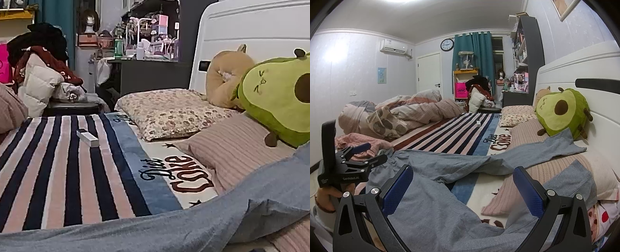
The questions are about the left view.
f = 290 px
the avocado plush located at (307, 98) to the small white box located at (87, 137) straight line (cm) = 69.2
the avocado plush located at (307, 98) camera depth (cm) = 67.2
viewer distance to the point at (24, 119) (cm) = 112.8
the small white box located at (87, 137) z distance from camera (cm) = 96.1
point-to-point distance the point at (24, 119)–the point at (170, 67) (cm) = 86.5
